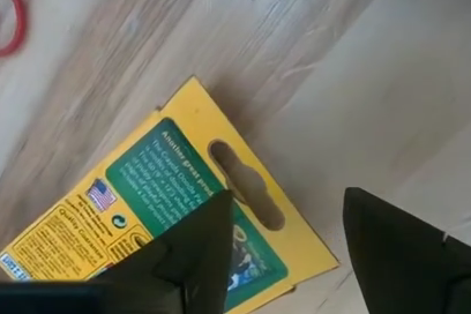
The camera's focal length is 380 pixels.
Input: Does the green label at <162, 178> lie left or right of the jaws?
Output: Left
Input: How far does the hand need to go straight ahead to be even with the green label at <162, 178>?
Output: About 0.8 centimetres
